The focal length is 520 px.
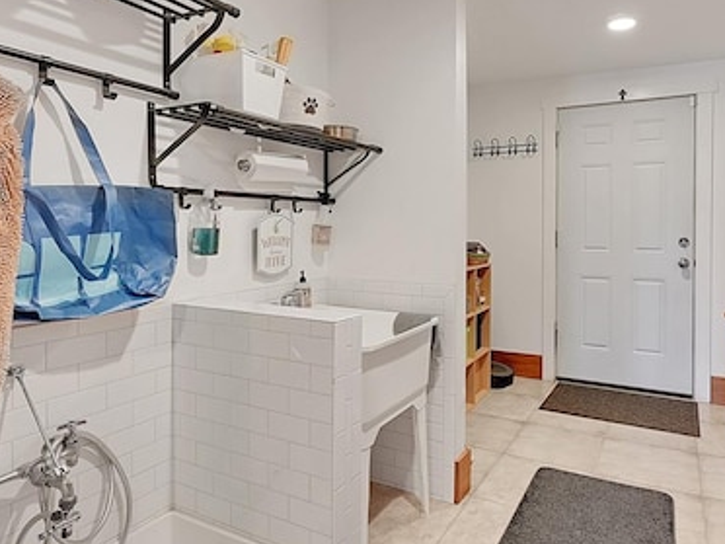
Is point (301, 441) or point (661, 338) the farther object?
point (661, 338)

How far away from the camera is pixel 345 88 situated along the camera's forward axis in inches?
90.6

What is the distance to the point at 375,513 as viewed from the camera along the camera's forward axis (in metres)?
2.18

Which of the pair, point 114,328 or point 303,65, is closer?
point 114,328

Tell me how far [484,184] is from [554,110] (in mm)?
749

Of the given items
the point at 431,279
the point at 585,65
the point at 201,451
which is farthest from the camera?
the point at 585,65

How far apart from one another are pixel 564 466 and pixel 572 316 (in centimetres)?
145

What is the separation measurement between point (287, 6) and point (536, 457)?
2376 mm

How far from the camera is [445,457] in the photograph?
7.12 feet

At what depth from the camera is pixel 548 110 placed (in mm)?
3536

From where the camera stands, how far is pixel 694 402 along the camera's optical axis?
318 cm

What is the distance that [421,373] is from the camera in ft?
6.63

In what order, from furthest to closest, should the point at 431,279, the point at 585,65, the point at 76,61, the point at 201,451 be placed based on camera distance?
the point at 585,65 > the point at 431,279 > the point at 201,451 > the point at 76,61

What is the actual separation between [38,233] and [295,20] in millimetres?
1376

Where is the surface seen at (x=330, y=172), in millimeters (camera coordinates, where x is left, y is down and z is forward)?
(129, -453, 2341)

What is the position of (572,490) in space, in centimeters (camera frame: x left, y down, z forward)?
(-92, 95, 223)

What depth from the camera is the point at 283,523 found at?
1.57 m

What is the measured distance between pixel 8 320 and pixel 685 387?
3621 millimetres

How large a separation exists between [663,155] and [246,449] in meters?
3.10

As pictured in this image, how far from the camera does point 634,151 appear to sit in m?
3.29

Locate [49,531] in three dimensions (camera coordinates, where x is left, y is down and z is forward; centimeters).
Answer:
(69, 58, 132)

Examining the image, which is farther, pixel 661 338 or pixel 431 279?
pixel 661 338

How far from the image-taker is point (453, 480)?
2.17m
